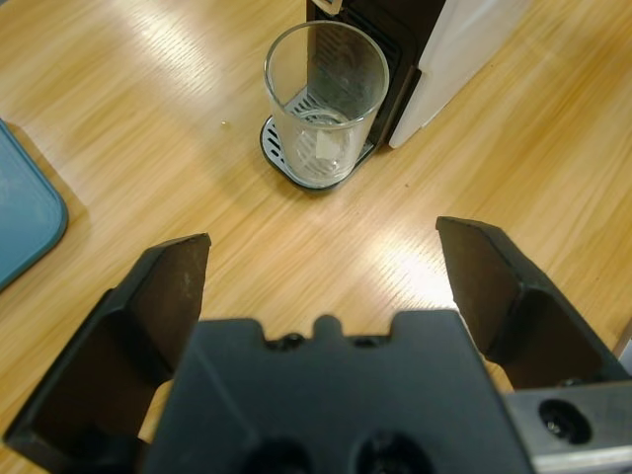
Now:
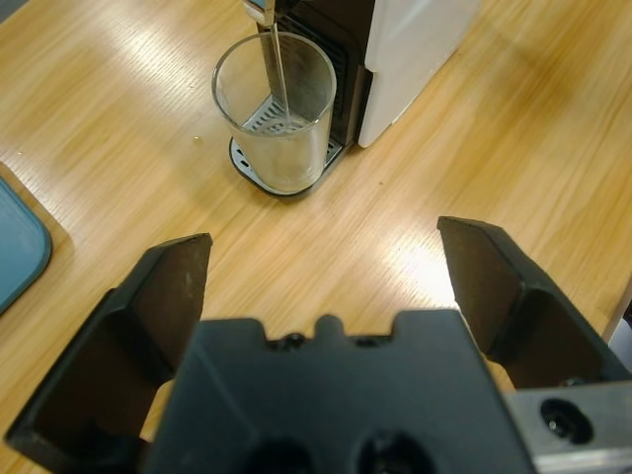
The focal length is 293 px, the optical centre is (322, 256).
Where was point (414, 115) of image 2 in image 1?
[444, 120]
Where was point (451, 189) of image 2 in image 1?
[476, 197]
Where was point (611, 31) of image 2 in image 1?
out of view
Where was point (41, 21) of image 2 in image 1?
out of view
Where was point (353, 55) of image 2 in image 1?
[407, 53]
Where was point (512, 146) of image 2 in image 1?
[537, 161]
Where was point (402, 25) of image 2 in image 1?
[460, 28]
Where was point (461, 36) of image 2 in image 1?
[497, 47]
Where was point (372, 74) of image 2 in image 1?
[420, 75]
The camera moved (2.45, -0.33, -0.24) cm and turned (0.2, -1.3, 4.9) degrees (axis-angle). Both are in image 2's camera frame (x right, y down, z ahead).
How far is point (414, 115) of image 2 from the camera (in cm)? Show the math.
In image 1: (444, 120)
Lens distortion: small
Corrected for the turn = (444, 120) rotated by (-0.2, 1.3, -4.9) degrees = (439, 110)
Shift in x = 439 − 414 = 25 px
Pixels from centre = 439 − 322 = 117 px
Depth = (focal length × move right − pixels from centre × move ahead) / shift = (293 × 2.45 − 117 × (-0.24)) / 25 = (717.85 − (-28.08)) / 25 = 745.93 / 25 = 29.8 cm
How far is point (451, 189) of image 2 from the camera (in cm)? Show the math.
In image 1: (476, 197)
Lens distortion: small
Corrected for the turn = (476, 197) rotated by (-0.2, 1.3, -4.9) degrees = (479, 184)
Shift in x = 479 − 451 = 28 px
Pixels from centre = 479 − 322 = 157 px
Depth = (focal length × move right − pixels from centre × move ahead) / shift = (293 × 2.45 − 157 × (-0.24)) / 28 = (717.85 − (-37.68)) / 28 = 755.53 / 28 = 27.0 cm
